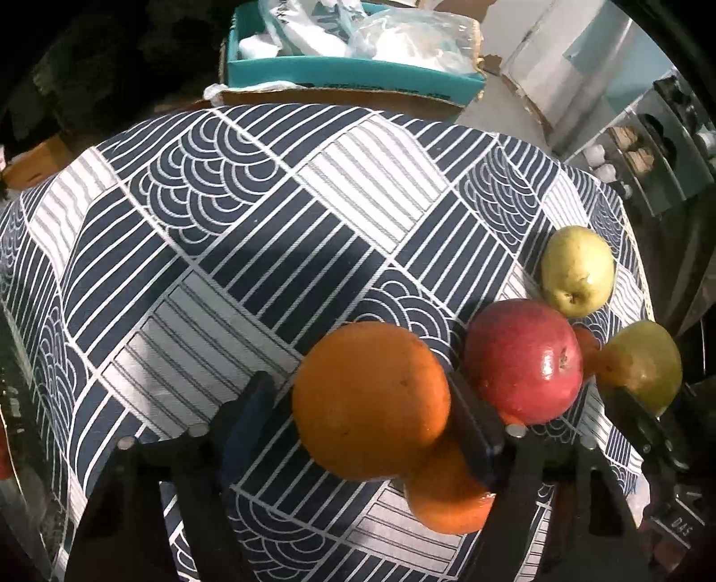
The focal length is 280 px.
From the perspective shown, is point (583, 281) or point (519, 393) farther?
point (583, 281)

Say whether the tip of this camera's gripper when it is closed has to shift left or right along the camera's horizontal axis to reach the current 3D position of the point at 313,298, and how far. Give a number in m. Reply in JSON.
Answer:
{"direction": "left", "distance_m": 0.021}

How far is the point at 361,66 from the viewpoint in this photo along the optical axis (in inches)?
8.98

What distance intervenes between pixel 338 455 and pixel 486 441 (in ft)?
0.160

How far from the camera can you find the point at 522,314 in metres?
0.119

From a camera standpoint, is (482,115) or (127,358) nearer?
(127,358)

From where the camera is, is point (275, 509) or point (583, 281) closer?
point (275, 509)

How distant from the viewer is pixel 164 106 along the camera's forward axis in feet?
1.312

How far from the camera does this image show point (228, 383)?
0.113 meters

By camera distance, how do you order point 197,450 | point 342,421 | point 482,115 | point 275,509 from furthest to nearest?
1. point 482,115
2. point 275,509
3. point 342,421
4. point 197,450

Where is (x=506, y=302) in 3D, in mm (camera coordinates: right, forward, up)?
(83, 135, 0)

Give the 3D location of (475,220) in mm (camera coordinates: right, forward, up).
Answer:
(84, 175, 58)

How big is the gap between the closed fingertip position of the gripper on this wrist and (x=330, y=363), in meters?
0.043

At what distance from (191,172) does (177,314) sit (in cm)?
7.9

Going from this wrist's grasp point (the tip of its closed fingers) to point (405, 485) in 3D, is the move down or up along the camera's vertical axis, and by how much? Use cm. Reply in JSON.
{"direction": "down", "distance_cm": 4.6}

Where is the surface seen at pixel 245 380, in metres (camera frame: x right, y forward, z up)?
(-0.051, 0.116, -0.036)

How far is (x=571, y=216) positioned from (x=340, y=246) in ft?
0.819

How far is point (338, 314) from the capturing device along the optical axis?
0.139m

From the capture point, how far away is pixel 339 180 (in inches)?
5.78

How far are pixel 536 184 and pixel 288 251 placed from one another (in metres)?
0.223

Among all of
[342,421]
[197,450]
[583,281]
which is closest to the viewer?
[197,450]

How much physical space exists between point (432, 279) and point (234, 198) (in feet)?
0.401

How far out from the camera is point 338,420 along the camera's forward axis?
8.3 cm

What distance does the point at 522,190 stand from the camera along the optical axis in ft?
0.621

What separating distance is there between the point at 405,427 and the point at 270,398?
5.4cm

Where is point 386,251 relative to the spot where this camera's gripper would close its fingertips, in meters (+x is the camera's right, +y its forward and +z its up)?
(0.017, 0.023, 0.064)

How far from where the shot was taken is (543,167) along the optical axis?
0.649 feet
